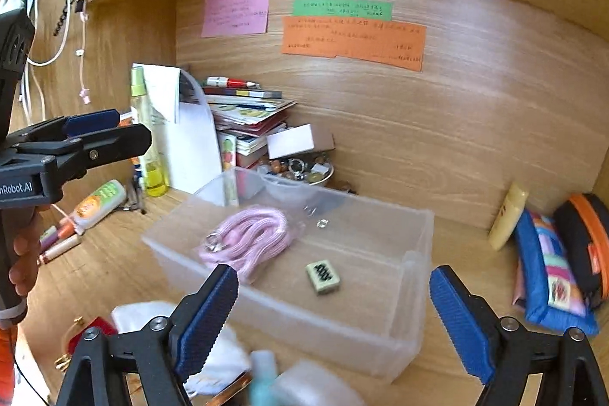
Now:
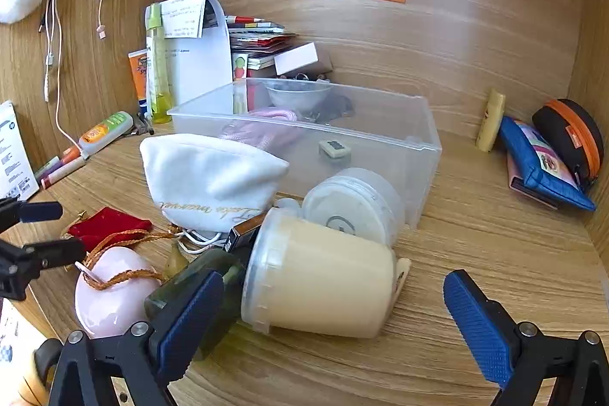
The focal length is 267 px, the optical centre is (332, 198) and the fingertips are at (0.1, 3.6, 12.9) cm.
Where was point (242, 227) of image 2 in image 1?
[216, 401]
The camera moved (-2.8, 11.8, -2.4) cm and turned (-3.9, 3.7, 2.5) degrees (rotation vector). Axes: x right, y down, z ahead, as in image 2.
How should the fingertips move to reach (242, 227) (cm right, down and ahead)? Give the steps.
Match in image 1: (216, 401)
Lens distortion: too large to triangulate
Depth by eye ≈ 16.0 cm
Right of the camera ≈ -5.6 cm
Down from the camera ≈ 1.8 cm
Offset = (right, down, depth) − fingertips = (-5.6, 1.8, 16.0) − (0.1, 3.6, 12.9) = (-5.7, -1.8, 3.1) cm
Is that point where the fingertips would close? no
